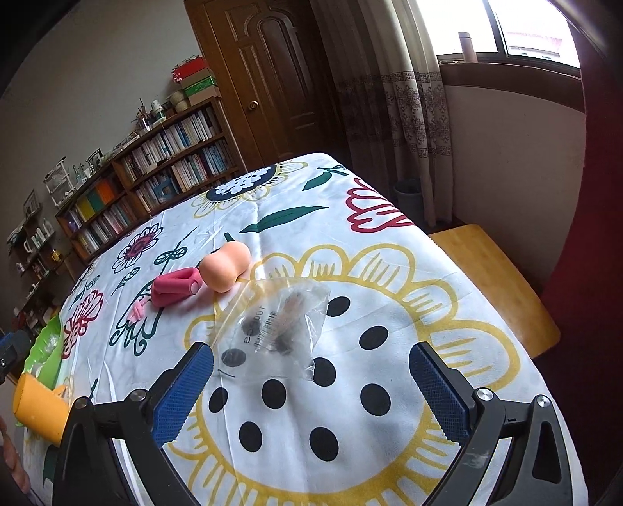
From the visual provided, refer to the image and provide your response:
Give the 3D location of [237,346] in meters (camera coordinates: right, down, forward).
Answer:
(-0.057, 0.070, 0.166)

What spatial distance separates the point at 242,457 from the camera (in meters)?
0.099

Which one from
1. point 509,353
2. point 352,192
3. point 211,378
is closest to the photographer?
point 509,353

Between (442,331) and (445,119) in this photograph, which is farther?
(445,119)

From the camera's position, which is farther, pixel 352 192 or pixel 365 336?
pixel 352 192

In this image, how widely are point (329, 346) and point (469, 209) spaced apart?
4.010ft

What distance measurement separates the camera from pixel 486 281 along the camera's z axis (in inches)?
22.57

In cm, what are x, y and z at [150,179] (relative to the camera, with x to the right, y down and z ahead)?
(-112.2, -54.3, 135.5)

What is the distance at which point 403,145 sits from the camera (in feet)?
3.940

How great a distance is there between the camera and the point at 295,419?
4.52 inches

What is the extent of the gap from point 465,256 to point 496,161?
489 mm

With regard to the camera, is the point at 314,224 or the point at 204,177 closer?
the point at 314,224

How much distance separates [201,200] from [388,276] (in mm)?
419

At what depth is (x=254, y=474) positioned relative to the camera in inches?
3.52

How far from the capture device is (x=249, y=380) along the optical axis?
142mm

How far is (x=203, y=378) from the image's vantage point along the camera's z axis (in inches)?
3.76

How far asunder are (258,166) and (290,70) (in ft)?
2.603

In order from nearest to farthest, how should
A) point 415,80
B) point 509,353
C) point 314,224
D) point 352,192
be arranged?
1. point 509,353
2. point 314,224
3. point 352,192
4. point 415,80

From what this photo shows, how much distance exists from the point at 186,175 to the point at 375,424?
170.4 cm

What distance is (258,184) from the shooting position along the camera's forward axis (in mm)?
428

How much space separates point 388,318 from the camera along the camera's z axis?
15.1cm

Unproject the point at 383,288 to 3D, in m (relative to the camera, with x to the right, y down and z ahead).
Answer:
(0.054, 0.026, 0.173)

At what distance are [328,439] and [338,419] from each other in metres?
0.013
